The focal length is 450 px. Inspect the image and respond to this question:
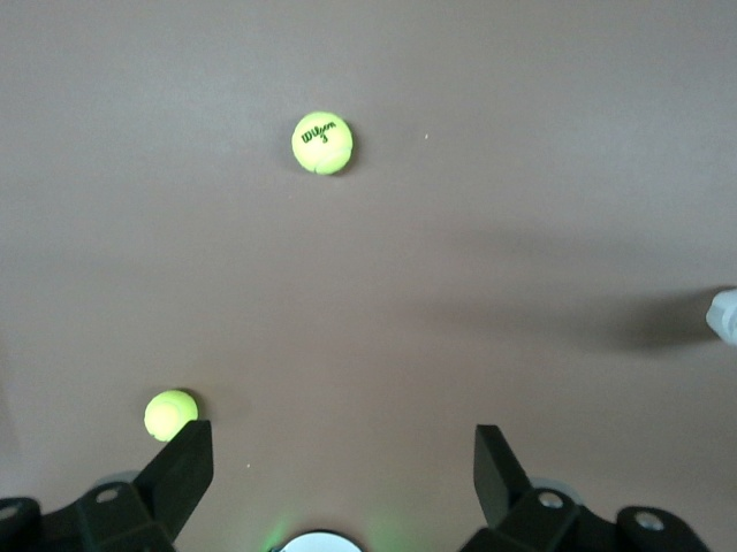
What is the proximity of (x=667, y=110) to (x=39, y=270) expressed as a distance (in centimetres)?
82.5

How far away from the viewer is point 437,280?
0.582m

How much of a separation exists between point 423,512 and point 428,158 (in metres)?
0.517

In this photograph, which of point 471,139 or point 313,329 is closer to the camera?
point 471,139

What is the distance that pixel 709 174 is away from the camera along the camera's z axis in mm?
537

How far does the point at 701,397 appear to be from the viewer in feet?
1.996

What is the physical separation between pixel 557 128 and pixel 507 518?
1.730 ft

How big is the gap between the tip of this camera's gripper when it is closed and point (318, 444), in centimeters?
52.1

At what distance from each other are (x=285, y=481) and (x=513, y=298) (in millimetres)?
429

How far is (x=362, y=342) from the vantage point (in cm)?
60.7

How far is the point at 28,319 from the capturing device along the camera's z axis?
61.9cm

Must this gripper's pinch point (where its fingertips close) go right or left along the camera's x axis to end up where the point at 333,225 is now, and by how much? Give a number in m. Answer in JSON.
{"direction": "left", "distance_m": 0.039}

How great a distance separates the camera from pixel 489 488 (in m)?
0.132

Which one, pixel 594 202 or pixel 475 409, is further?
pixel 475 409

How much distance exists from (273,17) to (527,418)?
2.002 feet

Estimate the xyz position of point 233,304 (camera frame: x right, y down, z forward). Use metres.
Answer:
(-0.187, 0.031, 0.601)

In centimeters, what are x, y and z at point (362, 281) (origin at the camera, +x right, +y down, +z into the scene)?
(-1.3, 0.0, 58.7)

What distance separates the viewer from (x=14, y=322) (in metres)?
0.621

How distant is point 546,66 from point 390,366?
1.376 feet

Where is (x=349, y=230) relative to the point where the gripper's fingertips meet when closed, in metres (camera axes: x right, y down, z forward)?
(-0.019, -0.127, 0.406)

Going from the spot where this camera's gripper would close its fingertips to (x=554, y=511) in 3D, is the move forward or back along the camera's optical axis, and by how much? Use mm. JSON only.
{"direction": "back", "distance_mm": 64}

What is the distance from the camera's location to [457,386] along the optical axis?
2.028 feet

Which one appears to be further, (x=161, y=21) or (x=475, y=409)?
(x=475, y=409)

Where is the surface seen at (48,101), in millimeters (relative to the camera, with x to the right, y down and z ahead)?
(-398, -221, 545)

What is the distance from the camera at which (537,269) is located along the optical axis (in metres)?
0.574
